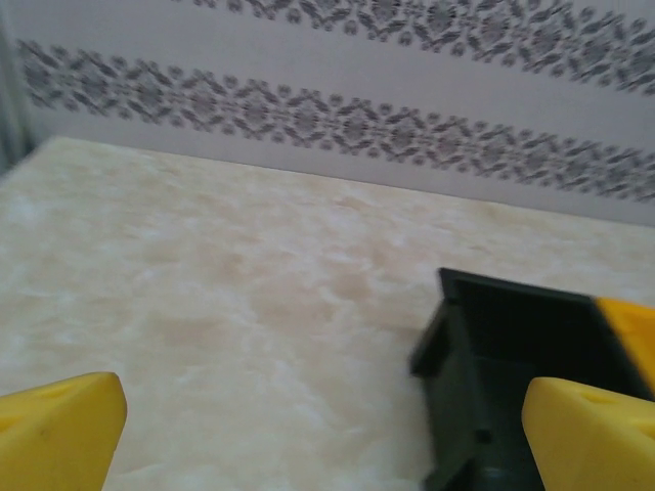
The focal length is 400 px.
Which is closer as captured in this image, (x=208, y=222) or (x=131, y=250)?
(x=131, y=250)

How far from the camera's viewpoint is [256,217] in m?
0.43

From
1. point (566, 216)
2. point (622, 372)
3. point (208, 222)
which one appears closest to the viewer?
point (622, 372)

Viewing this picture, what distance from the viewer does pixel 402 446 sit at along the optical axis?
261 mm

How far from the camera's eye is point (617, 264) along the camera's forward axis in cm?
48.5

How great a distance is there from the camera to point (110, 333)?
286 millimetres

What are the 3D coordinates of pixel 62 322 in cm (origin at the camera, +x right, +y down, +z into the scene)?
(-18.6, 5.3, 28.7)

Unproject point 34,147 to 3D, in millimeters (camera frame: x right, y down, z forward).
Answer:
(-344, -121, 477)

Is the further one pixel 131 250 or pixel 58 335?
pixel 131 250

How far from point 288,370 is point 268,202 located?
0.22 metres

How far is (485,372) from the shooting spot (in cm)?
31.7

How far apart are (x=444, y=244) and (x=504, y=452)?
23.3 centimetres

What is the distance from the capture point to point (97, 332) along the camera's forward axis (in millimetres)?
285

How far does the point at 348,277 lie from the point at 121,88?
33.3 cm

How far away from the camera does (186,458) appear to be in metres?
0.23

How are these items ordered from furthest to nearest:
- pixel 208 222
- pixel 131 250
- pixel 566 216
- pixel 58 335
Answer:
1. pixel 566 216
2. pixel 208 222
3. pixel 131 250
4. pixel 58 335

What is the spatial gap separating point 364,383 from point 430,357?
51 millimetres

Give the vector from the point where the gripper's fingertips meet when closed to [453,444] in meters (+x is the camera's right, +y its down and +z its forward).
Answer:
(0.073, 0.074, 0.128)

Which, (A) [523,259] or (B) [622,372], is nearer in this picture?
(B) [622,372]

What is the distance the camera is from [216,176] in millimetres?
477

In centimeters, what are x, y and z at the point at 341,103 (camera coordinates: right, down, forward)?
(2.4, -16.8, 46.5)

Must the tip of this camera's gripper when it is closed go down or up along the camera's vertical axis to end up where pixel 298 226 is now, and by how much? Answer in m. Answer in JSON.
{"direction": "up", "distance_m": 0.058}

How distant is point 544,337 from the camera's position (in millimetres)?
308

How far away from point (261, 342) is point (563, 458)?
245 mm

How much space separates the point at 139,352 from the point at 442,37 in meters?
0.41

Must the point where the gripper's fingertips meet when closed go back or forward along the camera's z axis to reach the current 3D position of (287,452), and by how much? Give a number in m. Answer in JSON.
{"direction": "forward", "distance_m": 0.151}

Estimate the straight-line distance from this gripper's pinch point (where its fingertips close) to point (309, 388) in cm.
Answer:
19.9
